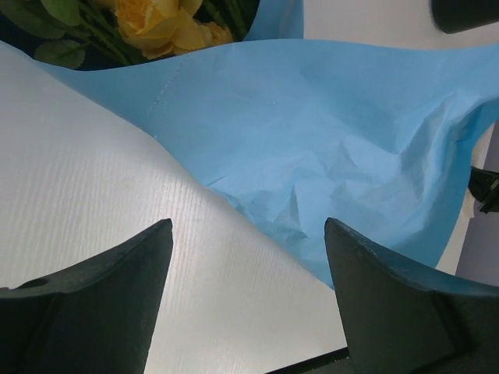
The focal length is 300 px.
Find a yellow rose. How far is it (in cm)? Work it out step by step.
Location: (160, 27)
Edge pixels: (119, 29), (202, 29)
Size in pixels = 202 - 119 = 83 px
True size ≈ 5.1 cm
Distance = focal length · true size / size in pixels = 300 · 5.1 / 83 = 18.4 cm
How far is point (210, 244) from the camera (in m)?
0.299
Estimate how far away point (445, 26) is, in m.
0.472
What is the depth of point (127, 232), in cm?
25.1
